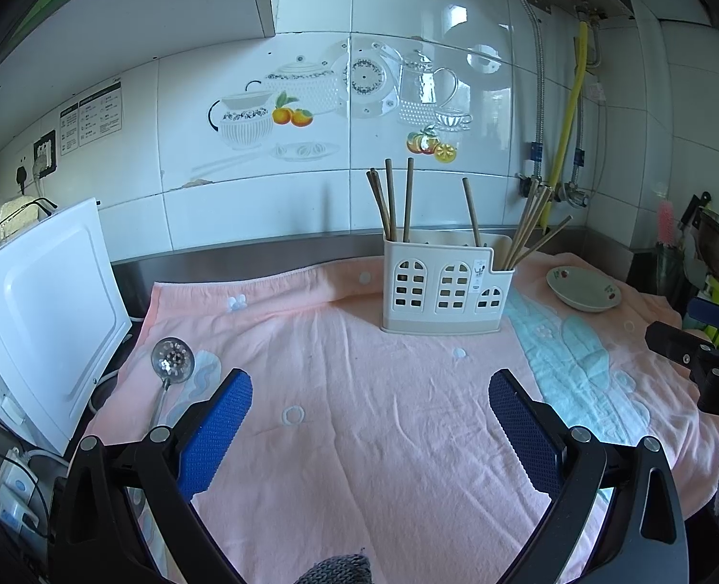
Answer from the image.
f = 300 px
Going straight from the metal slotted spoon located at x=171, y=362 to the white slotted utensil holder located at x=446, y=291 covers 15.3 inches.
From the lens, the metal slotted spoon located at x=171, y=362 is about 12.9 inches away.
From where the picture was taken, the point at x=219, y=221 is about 17.8 inches away.
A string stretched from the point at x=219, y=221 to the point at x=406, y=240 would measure 12.4 inches.
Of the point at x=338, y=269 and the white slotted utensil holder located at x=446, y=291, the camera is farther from the point at x=338, y=269.
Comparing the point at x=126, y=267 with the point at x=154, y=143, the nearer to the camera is the point at x=154, y=143.
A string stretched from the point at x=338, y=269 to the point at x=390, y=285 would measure 4.8 inches.
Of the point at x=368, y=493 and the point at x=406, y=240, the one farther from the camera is the point at x=406, y=240.
